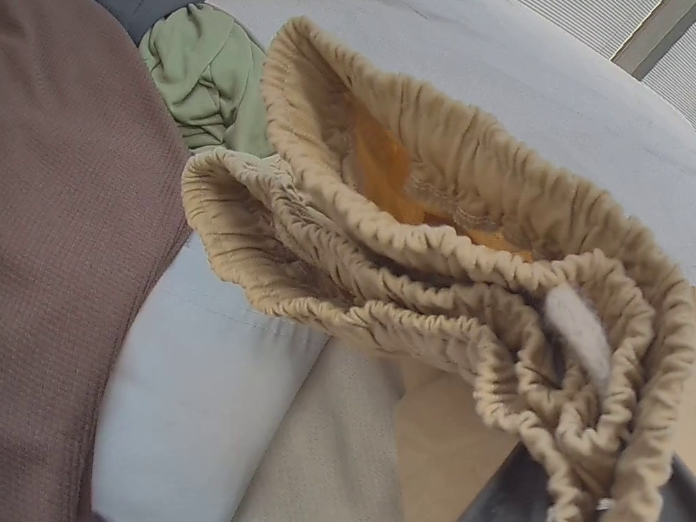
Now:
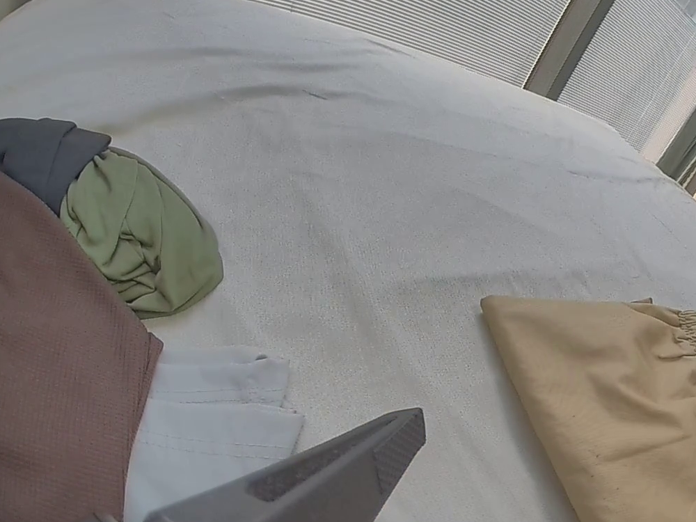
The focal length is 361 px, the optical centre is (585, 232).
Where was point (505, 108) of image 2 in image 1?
[593, 74]
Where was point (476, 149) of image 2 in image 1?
[562, 103]
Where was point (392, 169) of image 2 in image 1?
[481, 98]
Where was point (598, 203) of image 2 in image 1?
[668, 186]
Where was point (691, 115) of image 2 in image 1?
out of view
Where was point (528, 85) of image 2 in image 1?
[616, 60]
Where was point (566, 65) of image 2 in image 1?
[655, 51]
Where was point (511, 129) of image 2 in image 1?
[597, 94]
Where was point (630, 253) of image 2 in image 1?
[692, 242]
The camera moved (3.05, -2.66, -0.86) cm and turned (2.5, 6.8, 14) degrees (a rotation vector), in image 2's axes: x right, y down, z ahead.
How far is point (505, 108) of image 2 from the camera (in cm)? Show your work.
In image 1: (593, 74)
Lens distortion: small
With the camera's turn undone = (593, 74) rotated by (-2.5, -6.8, -14) degrees = (514, 99)
Disparity in x = 514 - 505 = 9 px, too small to triangulate
Depth: about 92.1 cm
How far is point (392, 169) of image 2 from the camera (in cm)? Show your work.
In image 1: (481, 98)
Lens distortion: too large to triangulate
Depth: about 40.0 cm
